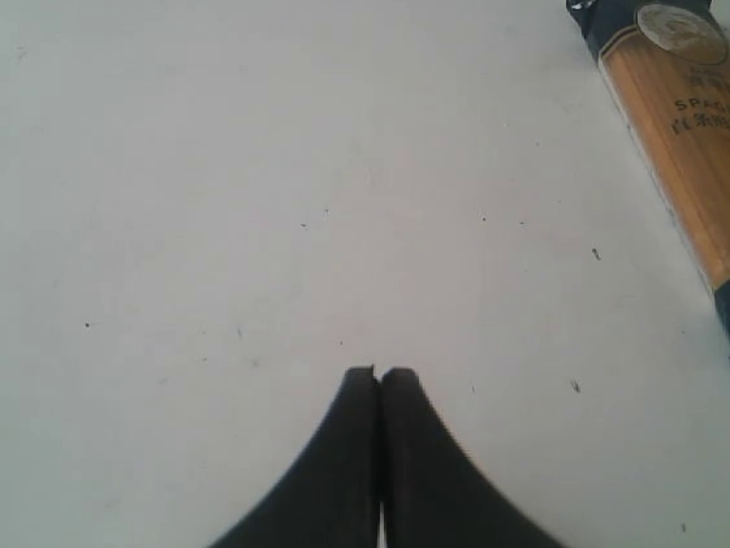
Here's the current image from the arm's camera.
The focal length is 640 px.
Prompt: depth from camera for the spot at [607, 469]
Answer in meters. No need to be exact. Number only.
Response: 0.23

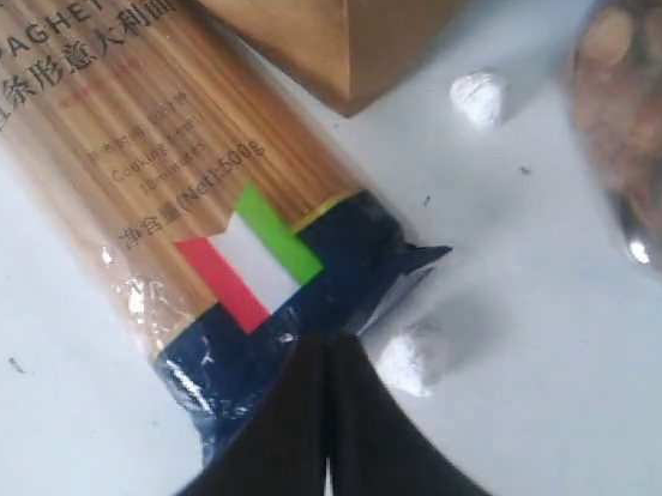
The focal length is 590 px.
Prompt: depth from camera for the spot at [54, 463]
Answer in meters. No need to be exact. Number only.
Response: 0.19

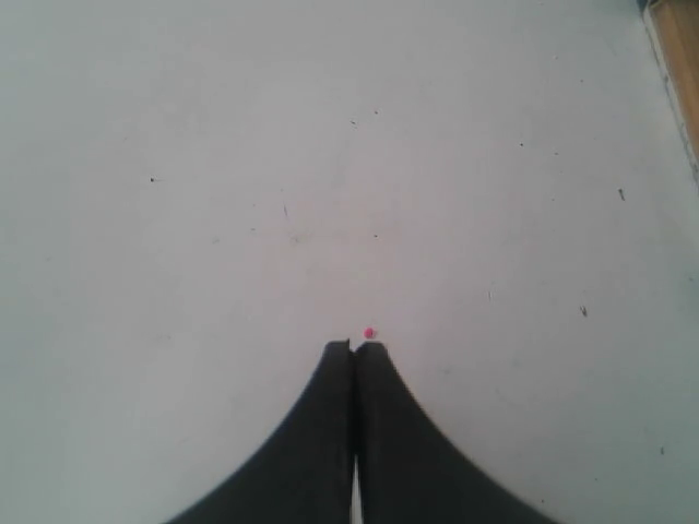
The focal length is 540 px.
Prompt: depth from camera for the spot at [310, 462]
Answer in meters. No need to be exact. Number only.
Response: 0.07

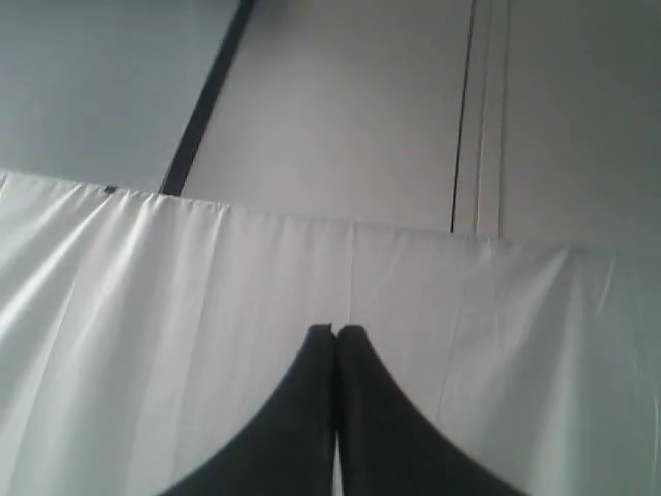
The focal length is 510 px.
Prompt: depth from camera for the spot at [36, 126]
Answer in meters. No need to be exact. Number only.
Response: 0.84

